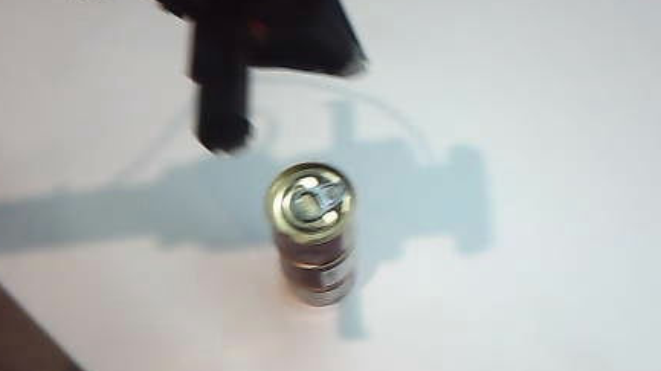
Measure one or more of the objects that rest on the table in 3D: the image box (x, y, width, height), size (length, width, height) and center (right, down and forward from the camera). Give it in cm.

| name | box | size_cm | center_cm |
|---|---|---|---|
| gold metal can | [266, 163, 90, 142] | [5.8, 5.2, 10.8] | [-0.9, 4.0, 45.8] |

